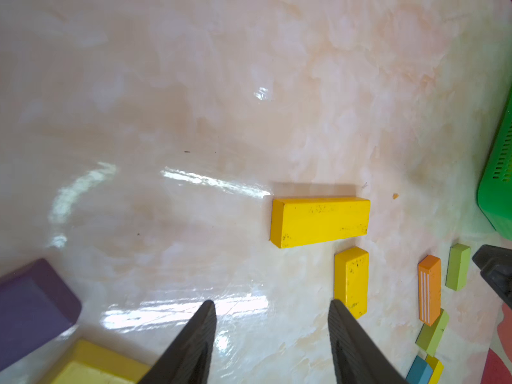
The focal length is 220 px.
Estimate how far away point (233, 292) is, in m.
0.146
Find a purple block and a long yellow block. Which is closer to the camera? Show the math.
Purple block: pixel (27, 307), depth ≈ 8.5 cm
Long yellow block: pixel (325, 219), depth ≈ 16.1 cm
Comparison: 8.5 < 16.1
Answer: purple block
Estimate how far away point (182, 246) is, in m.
0.125
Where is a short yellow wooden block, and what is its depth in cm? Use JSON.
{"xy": [434, 363], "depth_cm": 32.0}
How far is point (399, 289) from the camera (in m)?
0.260
